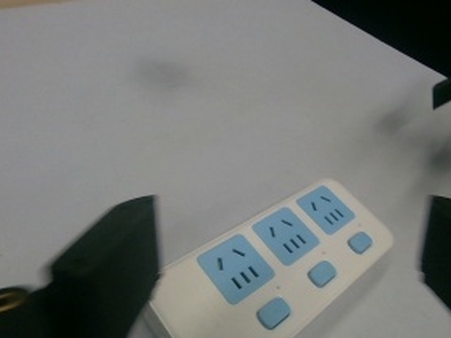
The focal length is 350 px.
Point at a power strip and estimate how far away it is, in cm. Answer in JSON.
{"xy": [245, 290], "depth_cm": 19.3}
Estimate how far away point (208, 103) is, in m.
0.340
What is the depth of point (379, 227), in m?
0.251
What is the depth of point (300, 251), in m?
0.219
